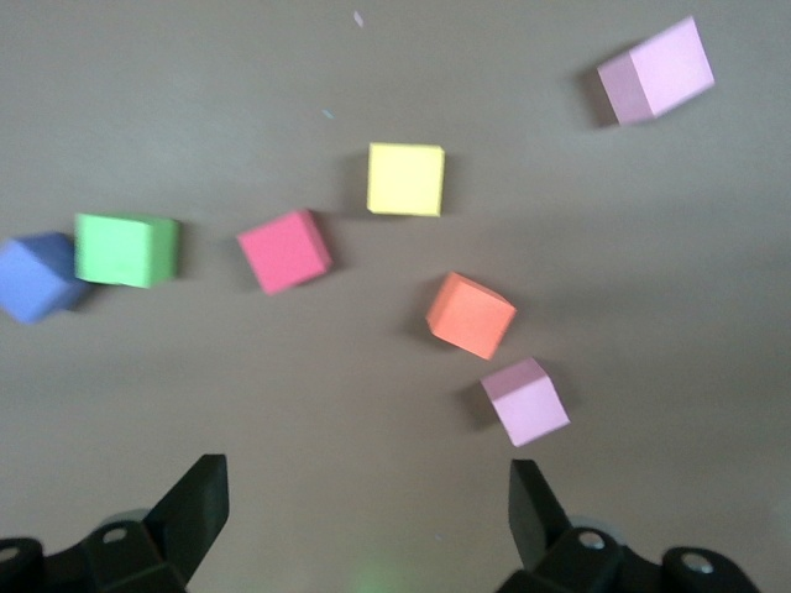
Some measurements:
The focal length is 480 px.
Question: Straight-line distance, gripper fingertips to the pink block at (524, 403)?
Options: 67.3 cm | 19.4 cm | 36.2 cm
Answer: 36.2 cm

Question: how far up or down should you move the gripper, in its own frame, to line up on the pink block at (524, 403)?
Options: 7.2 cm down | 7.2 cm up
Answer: 7.2 cm down

